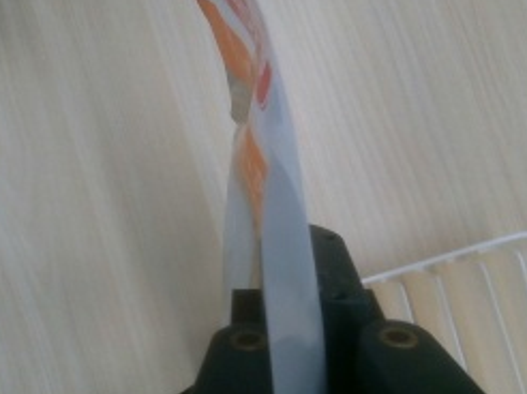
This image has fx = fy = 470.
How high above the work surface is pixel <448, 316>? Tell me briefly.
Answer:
Measured up from the work surface, pixel <448, 316> is at 4.8 centimetres.
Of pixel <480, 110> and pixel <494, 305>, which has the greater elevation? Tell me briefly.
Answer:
The one that's higher is pixel <494, 305>.
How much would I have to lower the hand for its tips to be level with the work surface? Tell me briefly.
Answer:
To bring its tips level with the work surface, the hand must descend 23.1 centimetres.
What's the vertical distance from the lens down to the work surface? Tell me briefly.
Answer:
The camera is 34.3 centimetres above the work surface.
